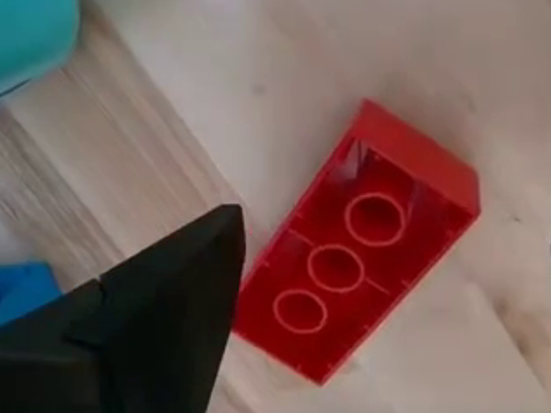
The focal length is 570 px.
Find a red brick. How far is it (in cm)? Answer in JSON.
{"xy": [354, 244], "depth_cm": 12.5}
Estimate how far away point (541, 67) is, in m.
0.125
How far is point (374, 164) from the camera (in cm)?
12.1
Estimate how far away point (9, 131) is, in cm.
15.7
